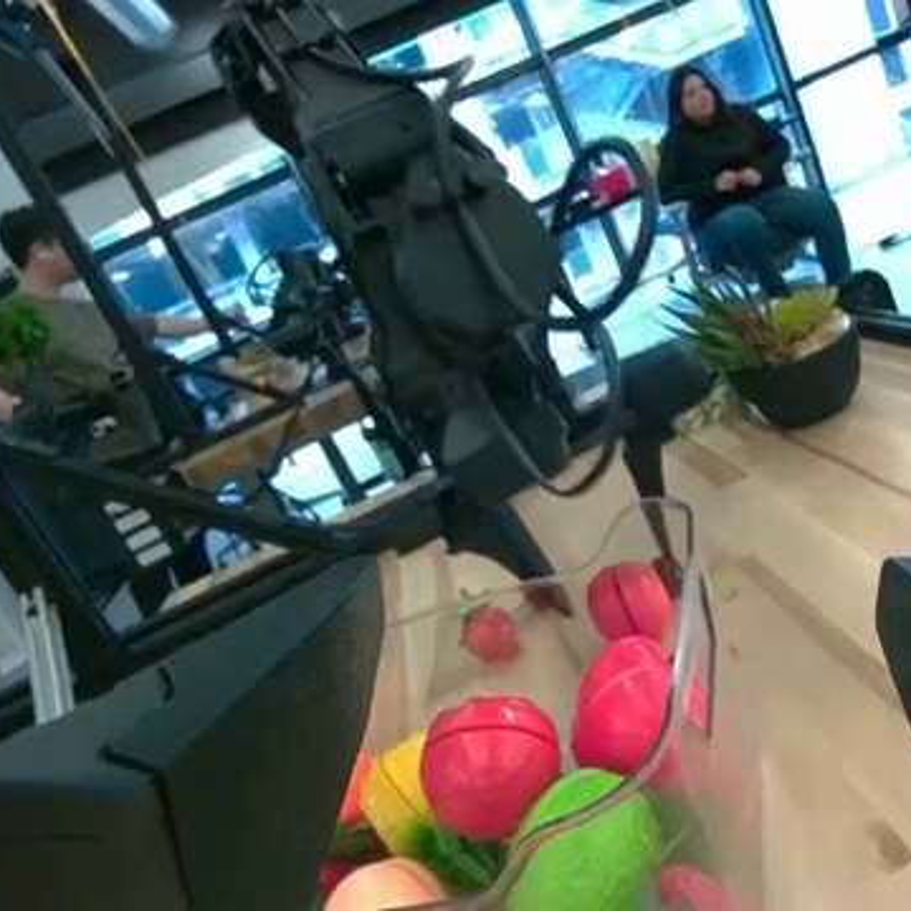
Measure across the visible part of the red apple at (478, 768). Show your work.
True size ≈ 5.1 cm
Edge pixels: (423, 768), (560, 768)
Size in the image = 560 − 423 = 137 px
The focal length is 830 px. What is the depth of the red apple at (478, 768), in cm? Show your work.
Depth = focal length × true size / size in the image = 830 × 5.1 / 137 = 30.9 cm
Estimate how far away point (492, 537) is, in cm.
42.7
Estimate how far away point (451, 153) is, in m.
0.33
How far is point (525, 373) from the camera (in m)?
0.36
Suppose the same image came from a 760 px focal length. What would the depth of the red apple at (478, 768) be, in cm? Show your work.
Depth = focal length × true size / size in the image = 760 × 5.1 / 137 = 28.3 cm
